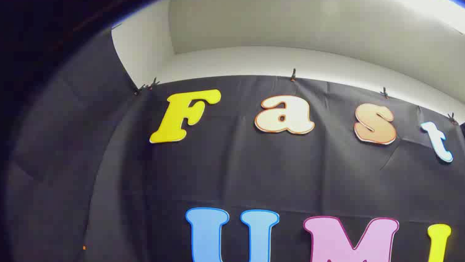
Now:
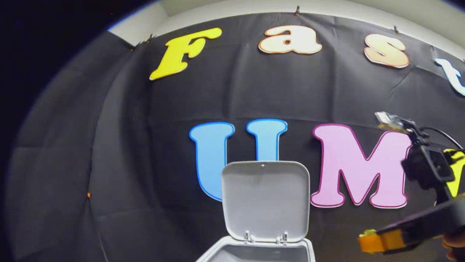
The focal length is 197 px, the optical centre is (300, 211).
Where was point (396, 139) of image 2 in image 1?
[382, 225]
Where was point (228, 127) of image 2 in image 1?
[223, 214]
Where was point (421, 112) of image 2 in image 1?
[406, 191]
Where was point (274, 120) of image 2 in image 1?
[266, 211]
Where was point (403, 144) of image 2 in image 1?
[389, 229]
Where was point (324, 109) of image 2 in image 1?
[314, 199]
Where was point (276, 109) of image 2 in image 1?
[269, 199]
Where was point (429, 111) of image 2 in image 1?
[414, 188]
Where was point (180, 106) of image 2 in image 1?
[178, 181]
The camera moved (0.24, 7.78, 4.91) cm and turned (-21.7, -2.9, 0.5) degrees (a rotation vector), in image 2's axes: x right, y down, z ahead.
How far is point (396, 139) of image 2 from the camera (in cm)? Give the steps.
In image 1: (382, 225)
Lens distortion: too large to triangulate
Depth by eye ≈ 57.4 cm
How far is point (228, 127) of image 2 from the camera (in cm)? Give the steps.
In image 1: (223, 214)
Lens distortion: too large to triangulate
Depth by eye ≈ 56.1 cm
